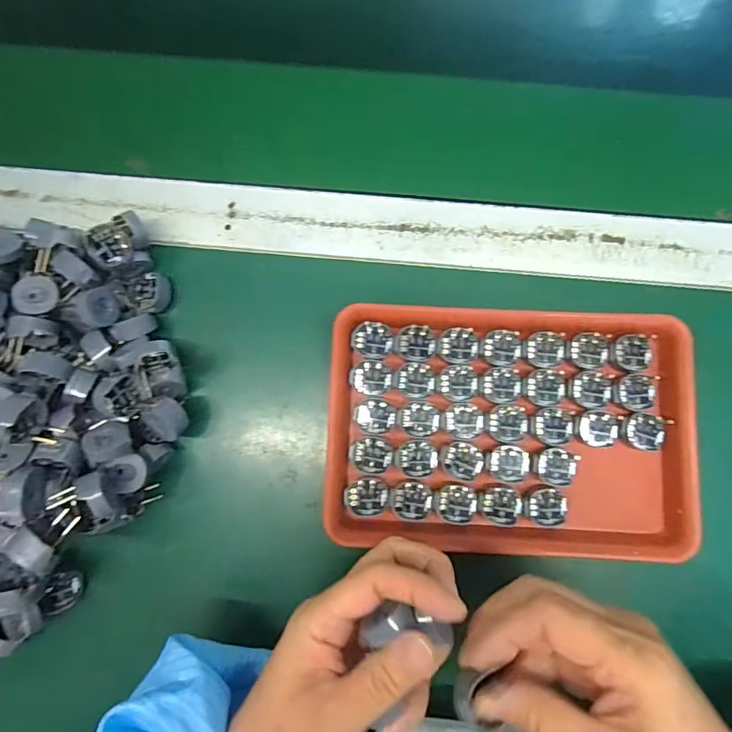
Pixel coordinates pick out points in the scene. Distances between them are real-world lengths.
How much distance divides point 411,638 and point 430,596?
0.063 feet

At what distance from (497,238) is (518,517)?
0.20 m

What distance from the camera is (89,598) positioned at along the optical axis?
1.091 ft

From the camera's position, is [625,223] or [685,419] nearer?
[685,419]

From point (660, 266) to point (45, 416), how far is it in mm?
423

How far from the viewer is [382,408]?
1.055 ft

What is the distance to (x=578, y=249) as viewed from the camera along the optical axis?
34.2 centimetres

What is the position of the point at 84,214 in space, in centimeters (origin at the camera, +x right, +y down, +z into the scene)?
(-20.8, -11.3, 35.0)

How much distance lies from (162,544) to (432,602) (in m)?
0.20

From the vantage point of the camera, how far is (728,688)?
30.9cm

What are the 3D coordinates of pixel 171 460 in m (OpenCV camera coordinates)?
(-0.134, 0.065, 0.331)

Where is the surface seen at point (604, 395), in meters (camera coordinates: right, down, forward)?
(0.163, 0.020, 0.319)

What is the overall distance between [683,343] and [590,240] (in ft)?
0.32

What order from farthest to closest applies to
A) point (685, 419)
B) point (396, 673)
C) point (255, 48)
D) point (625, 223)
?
point (255, 48) → point (625, 223) → point (685, 419) → point (396, 673)

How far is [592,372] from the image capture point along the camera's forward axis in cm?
32.1

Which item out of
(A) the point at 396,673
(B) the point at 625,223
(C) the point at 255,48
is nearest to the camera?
(A) the point at 396,673

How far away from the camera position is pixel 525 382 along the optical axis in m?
0.32

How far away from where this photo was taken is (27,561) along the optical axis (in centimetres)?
25.3

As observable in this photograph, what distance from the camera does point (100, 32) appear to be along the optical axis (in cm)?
58.7

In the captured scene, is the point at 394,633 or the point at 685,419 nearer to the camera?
the point at 394,633

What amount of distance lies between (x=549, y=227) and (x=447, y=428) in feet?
0.56

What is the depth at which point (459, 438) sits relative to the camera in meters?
0.32

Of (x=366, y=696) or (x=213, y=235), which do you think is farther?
(x=213, y=235)
